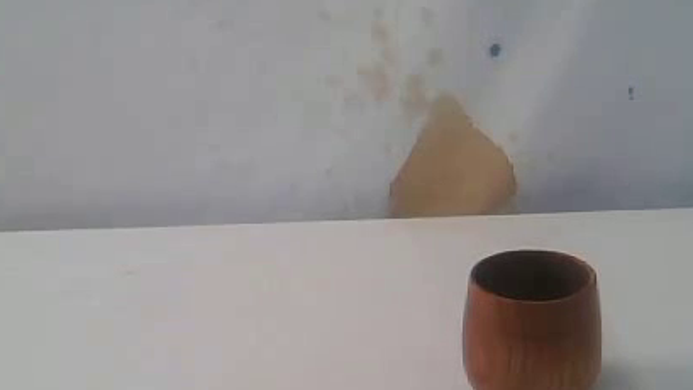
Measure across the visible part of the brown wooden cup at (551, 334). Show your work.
Real size ≈ 6.9 cm
Opposite edges: (463, 334), (600, 334)
Size in pixels = 600 - 463 = 137 px
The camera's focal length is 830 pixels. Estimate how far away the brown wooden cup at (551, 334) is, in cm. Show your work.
Depth = focal length × real size / size in pixels = 830 × 6.9 / 137 = 41.8 cm
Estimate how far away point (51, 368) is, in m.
0.528
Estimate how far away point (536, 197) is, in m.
0.710
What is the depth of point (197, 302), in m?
0.590
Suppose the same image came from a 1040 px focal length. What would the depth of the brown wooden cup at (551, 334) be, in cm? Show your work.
Depth = focal length × real size / size in pixels = 1040 × 6.9 / 137 = 52.4 cm
